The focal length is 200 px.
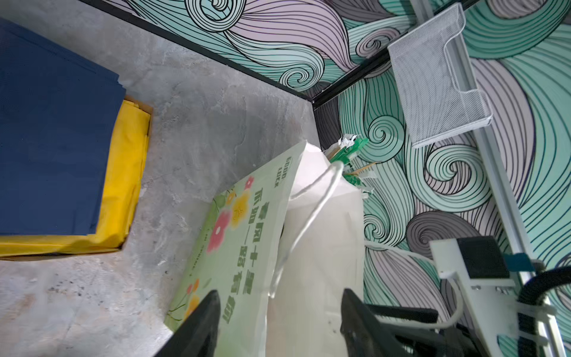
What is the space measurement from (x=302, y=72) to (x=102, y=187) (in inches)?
24.51

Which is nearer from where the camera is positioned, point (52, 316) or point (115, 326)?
point (52, 316)

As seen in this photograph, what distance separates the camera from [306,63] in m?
0.65

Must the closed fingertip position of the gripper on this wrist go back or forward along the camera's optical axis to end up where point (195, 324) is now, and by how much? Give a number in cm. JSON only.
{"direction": "back", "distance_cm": 2.4}

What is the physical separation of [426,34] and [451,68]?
10.4 centimetres

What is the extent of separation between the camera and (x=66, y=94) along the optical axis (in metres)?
0.25

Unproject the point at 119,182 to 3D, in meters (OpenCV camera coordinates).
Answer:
(-0.236, -0.002, 0.291)

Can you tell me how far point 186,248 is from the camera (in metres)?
0.36

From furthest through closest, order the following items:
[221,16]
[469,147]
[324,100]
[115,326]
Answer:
[324,100] > [469,147] > [221,16] > [115,326]

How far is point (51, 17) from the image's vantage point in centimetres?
30.7

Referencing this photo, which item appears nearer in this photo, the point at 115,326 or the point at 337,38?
the point at 115,326

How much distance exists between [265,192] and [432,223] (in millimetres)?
572

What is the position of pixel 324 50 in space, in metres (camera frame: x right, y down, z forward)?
(0.129, -0.377, 0.605)

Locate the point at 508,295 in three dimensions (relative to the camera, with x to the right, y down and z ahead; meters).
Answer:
(0.168, 0.077, 0.147)

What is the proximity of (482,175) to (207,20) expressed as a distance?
2.449 ft

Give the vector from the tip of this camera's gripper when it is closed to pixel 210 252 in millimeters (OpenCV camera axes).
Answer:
(-101, 41, 193)

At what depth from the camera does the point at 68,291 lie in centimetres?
25.3

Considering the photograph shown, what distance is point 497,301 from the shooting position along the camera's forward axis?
14.7 centimetres

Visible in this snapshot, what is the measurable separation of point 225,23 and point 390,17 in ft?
1.42

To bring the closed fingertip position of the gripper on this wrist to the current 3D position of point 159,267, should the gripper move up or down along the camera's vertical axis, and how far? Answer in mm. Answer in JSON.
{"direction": "down", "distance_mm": 76}

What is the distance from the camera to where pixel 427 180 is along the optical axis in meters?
0.58

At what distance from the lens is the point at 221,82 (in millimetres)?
497

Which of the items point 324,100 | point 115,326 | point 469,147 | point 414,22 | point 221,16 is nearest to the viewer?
point 115,326

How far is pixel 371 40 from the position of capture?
601 mm

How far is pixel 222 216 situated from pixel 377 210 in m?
0.55

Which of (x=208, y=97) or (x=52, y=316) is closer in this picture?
(x=52, y=316)

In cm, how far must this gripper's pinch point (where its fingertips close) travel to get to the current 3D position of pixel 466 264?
16.6
